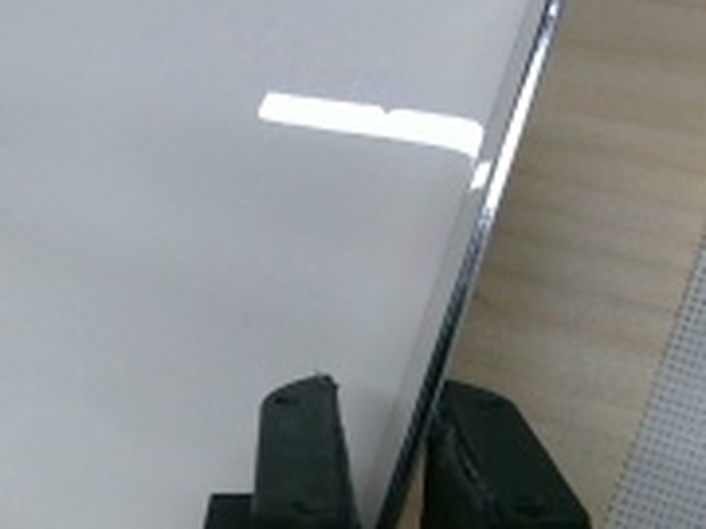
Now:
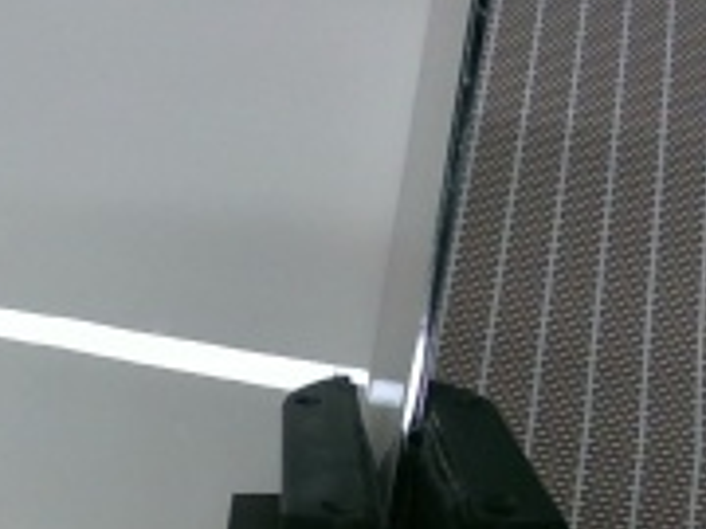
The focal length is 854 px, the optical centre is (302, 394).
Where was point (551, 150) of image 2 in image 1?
out of view
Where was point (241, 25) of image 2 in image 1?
out of view
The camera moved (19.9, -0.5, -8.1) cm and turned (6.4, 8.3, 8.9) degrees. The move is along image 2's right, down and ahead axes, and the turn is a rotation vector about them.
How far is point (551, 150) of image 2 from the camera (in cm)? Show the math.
Same point in image 1: out of view, so can't triangulate
Estimated depth ≈ 24.5 cm
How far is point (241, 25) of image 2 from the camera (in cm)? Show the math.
Same point in image 1: out of view, so can't triangulate
Estimated depth ≈ 12.2 cm
